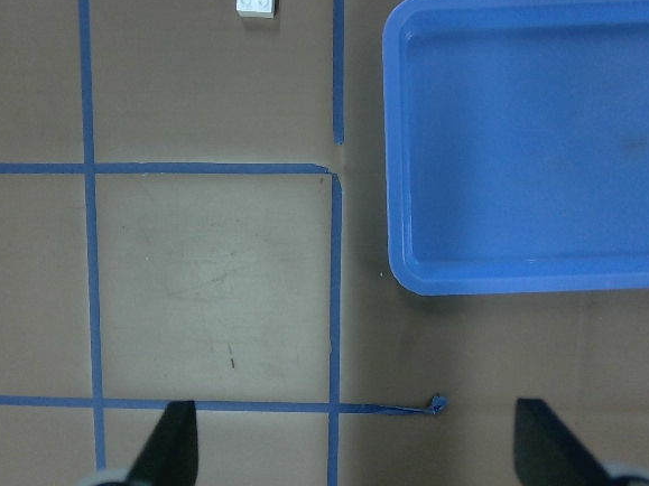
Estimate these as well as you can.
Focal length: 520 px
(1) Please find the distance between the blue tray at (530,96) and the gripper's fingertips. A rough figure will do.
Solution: 41 cm.
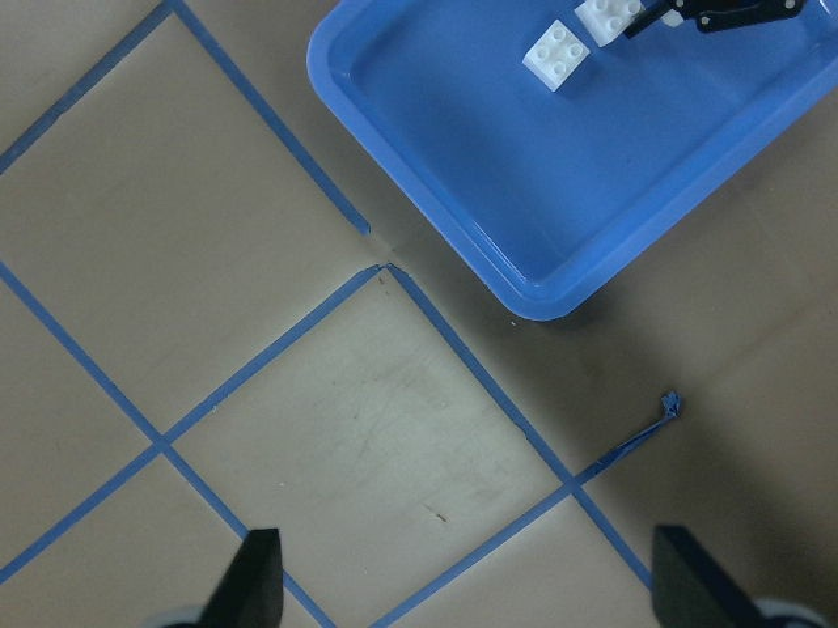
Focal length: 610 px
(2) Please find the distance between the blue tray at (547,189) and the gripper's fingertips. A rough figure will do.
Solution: 34 cm.
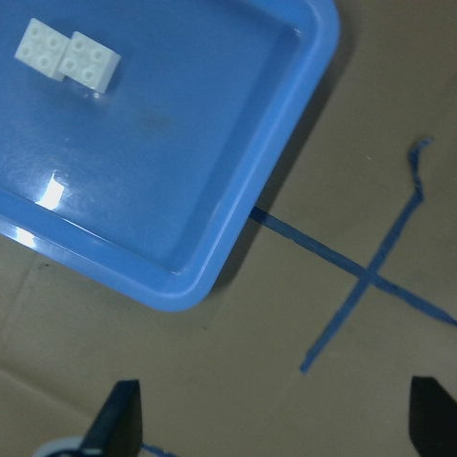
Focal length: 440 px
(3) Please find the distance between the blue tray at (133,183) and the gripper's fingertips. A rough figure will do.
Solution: 25 cm.
